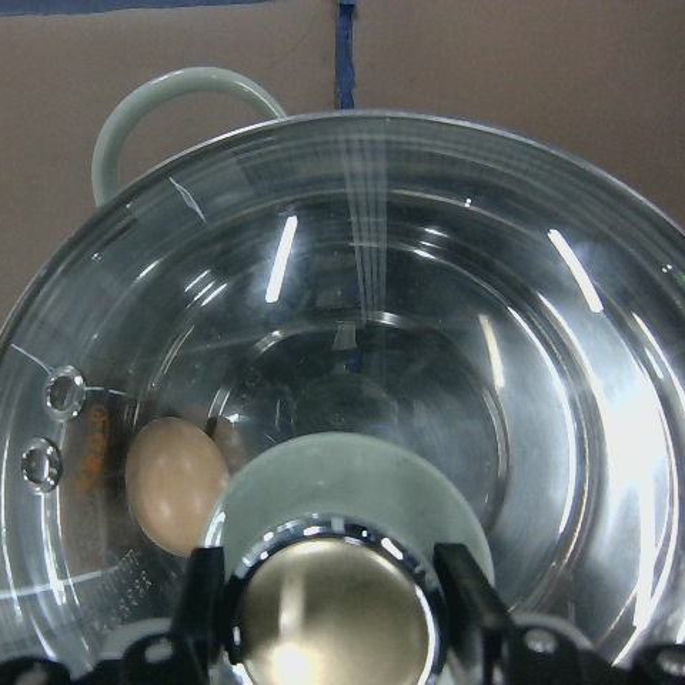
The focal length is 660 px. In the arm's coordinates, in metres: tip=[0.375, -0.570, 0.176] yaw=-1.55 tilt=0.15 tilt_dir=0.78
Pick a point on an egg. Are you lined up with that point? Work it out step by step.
Egg: pixel (176, 474)
Where the gripper would land: (328, 586)
Error right in the image ≈ -0.063 m
Error up in the image ≈ 0.010 m
Image right, in the arm's axes = (cos(yaw), sin(yaw)) = (cos(-1.55), sin(-1.55)) = (0.021, -1.000)
Image up, in the arm's axes = (-sin(yaw), cos(yaw)) = (1.000, 0.021)
Move = error right × image right + error up × image up = -0.063 × (0.021, -1.000) + 0.010 × (1.000, 0.021) = (0.009, 0.063) m
Target = tip + move = (0.375, -0.570) + (0.009, 0.063) = (0.384, -0.507) m
Distance to move = √(0.009² + 0.063²) = 0.064 m
Lined up (within 0.02 m)? 0.064 ≥ 0.02, so no
